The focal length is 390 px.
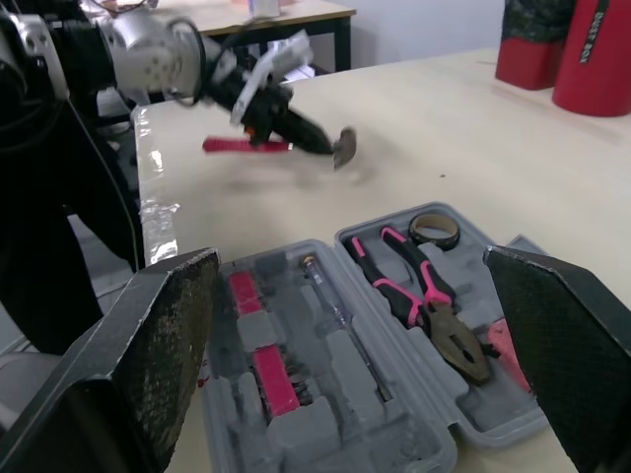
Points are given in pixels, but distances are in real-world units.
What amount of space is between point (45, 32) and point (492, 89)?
24.42 inches

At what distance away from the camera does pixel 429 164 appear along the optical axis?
45.5 cm

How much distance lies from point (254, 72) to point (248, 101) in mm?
29

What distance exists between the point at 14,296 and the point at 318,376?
833mm

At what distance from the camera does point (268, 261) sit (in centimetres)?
31.3

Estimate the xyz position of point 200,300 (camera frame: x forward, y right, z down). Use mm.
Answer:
(86, -26, 14)

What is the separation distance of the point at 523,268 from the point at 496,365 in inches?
7.38

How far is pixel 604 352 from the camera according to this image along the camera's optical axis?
2.41 inches

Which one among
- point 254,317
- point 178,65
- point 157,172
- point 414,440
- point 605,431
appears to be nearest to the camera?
point 605,431

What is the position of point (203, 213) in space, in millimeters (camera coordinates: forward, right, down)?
(409, -120, -24)

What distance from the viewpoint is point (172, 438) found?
7.0cm

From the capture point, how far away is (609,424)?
61 mm

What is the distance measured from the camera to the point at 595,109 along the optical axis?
0.51m

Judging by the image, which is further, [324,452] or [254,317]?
[254,317]

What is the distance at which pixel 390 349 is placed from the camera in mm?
243

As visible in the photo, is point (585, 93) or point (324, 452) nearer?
point (324, 452)

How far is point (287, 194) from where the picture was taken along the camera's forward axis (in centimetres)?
42.1

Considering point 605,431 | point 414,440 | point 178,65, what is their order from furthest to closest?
point 178,65 > point 414,440 > point 605,431

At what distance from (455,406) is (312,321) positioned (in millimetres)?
108

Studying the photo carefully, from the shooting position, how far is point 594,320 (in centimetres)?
6.3

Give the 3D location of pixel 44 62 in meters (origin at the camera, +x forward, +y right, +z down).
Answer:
(0.306, -0.219, -0.141)

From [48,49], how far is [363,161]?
12.73 inches

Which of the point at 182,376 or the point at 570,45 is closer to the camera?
the point at 182,376
